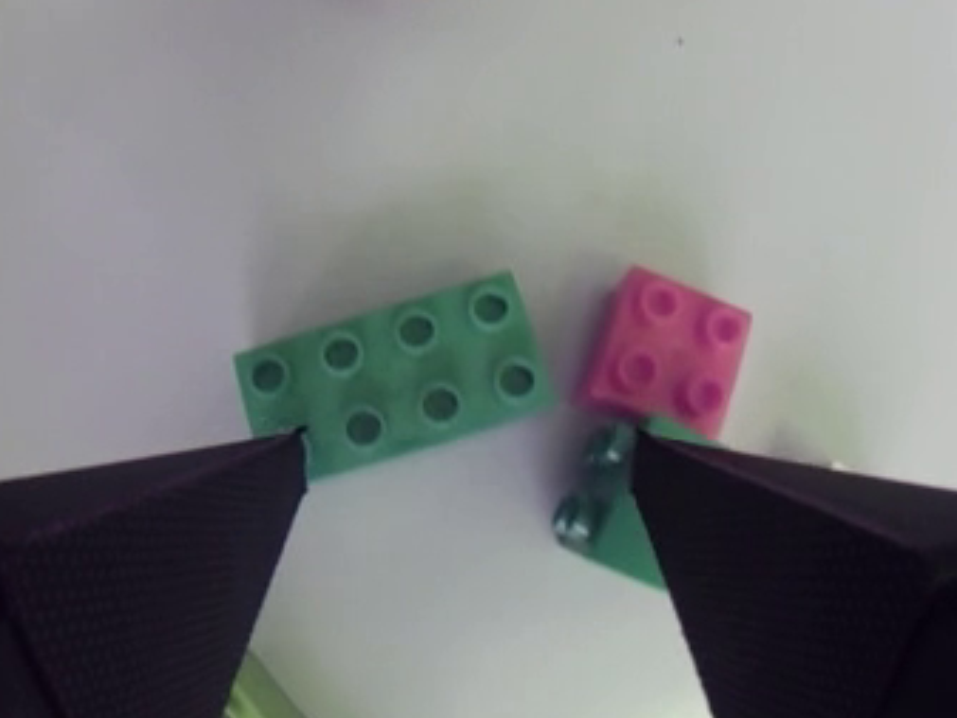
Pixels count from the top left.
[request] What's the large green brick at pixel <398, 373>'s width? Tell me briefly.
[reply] The large green brick at pixel <398, 373>: about 3.0 cm.
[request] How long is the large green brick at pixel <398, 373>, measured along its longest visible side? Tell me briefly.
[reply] It comes to about 6.1 cm.
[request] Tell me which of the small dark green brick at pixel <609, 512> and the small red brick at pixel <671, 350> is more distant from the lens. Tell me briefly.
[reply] The small red brick.
